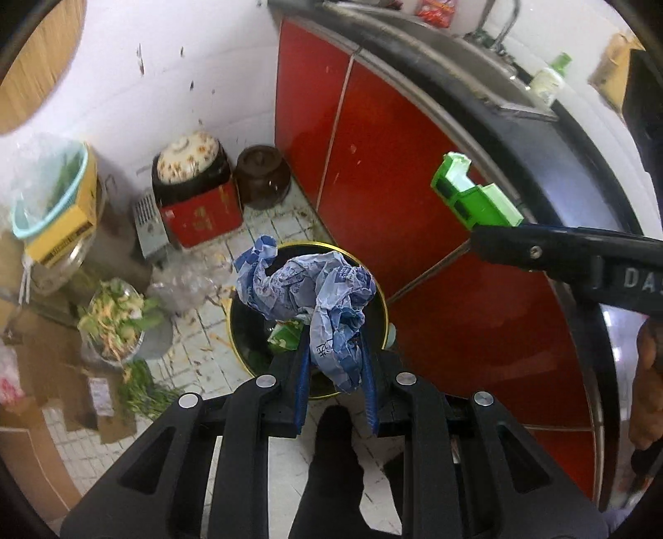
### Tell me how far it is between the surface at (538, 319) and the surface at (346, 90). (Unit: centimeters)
Estimated: 53.0 cm.

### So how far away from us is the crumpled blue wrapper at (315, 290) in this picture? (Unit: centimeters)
11.0 cm.

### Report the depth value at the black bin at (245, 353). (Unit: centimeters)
That's 34.2 cm.

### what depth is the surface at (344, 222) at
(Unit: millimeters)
Around 712 mm.

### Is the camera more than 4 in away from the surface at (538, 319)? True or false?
true

